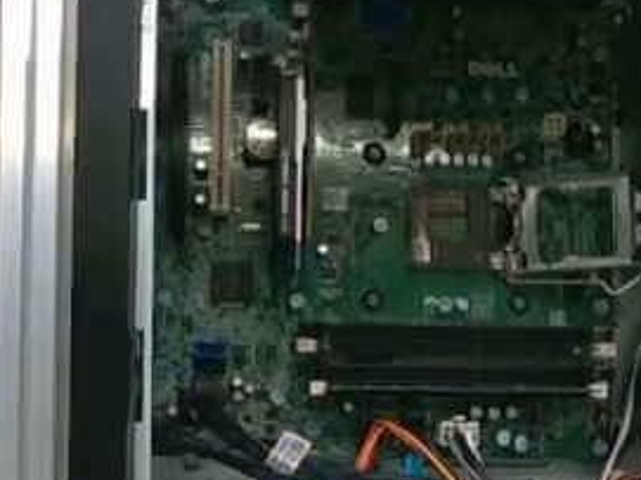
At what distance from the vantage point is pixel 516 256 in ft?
1.59

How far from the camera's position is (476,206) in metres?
0.49

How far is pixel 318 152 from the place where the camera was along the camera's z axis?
491 millimetres

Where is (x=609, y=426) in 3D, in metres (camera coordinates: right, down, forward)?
(0.147, 0.096, 0.478)

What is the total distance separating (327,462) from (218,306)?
109mm

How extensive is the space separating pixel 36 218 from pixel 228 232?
10.3cm

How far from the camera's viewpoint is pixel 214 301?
0.47 metres

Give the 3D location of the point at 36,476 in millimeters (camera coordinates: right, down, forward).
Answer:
(-147, 122, 470)

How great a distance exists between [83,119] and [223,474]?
217mm

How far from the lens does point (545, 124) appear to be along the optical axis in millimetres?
494

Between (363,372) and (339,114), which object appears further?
(339,114)

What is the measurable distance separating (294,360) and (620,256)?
16.8 centimetres

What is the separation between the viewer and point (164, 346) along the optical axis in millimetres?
465

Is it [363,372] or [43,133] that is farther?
[43,133]

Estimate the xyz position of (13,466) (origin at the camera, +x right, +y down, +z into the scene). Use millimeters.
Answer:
(-159, 117, 468)

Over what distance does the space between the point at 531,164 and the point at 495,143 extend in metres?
0.02

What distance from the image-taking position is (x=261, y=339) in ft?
1.55

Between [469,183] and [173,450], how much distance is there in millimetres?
203

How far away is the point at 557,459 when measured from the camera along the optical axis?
48.0 centimetres

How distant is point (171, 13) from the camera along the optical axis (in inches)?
19.55
